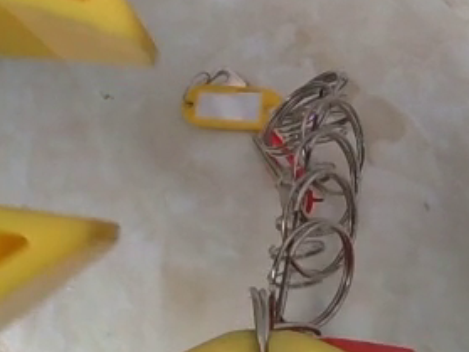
Tell me how long the yellow tag is, end to end.
a: 27 millimetres b: 10 millimetres c: 43 millimetres d: 17 millimetres
-> c
need width of the yellow tag
a: 148 millimetres b: 41 millimetres c: 78 millimetres d: 21 millimetres
-> d
From where this photo was taken, how far away is the yellow tag?
a: 185 millimetres b: 315 millimetres
-> b
